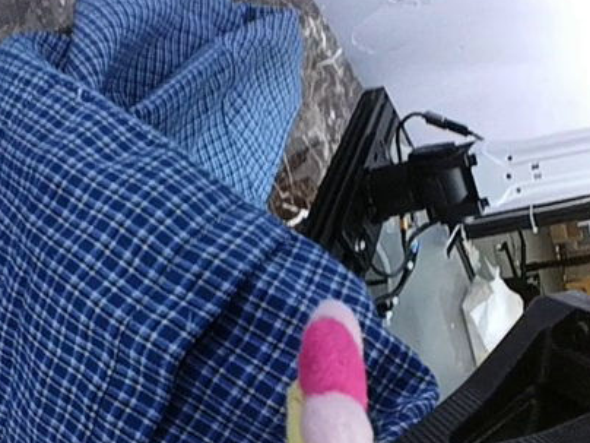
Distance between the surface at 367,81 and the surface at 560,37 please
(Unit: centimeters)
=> ~29 cm.
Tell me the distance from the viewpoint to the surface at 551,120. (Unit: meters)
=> ~0.70 m.
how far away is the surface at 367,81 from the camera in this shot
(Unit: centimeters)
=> ~73 cm.
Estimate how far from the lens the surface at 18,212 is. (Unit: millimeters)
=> ~163 mm.
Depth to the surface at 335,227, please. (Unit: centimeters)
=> ~52 cm.
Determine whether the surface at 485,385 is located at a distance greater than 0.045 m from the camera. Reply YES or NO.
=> YES.
